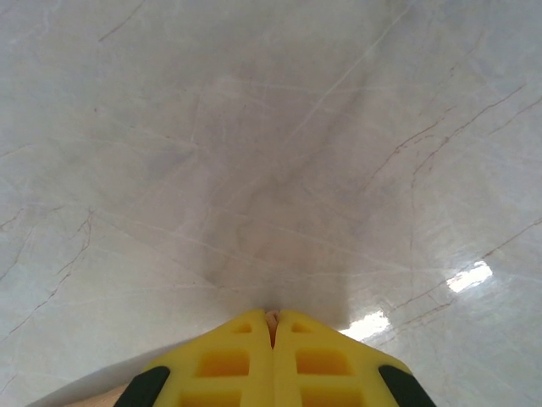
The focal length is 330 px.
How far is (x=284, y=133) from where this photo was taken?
0.080 metres

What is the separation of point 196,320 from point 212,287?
0.043ft

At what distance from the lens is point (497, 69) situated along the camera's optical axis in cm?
7.2

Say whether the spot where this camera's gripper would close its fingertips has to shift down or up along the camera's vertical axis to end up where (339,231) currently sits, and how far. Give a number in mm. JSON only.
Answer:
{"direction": "up", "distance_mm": 28}

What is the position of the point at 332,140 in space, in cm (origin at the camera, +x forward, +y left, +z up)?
(7.9, -1.6, 1.5)

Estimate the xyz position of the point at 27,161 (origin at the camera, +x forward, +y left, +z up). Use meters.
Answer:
(0.087, 0.063, 0.011)

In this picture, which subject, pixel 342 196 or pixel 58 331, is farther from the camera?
pixel 58 331

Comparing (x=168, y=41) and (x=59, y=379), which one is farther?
(x=59, y=379)

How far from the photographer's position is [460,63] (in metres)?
0.072

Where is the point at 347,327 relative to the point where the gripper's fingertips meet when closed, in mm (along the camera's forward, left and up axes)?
(2, -22, 0)

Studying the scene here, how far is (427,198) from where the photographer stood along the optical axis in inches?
3.21

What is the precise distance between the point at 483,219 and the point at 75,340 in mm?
123

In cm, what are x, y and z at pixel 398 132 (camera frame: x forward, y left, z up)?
(7.7, -3.1, 1.7)

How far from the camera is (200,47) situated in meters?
0.075

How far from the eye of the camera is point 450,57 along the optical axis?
7.2 cm

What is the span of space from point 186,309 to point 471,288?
3.11 inches

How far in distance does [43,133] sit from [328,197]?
74 mm

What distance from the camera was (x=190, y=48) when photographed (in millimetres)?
76

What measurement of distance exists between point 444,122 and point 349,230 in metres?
0.033

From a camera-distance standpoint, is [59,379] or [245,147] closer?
[245,147]

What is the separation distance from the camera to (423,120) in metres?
0.076

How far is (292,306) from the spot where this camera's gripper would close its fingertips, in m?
0.009

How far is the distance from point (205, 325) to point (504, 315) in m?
0.083

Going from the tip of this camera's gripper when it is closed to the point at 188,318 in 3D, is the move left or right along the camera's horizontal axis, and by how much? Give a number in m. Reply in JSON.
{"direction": "left", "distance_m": 0.025}

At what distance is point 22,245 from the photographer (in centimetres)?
9.5
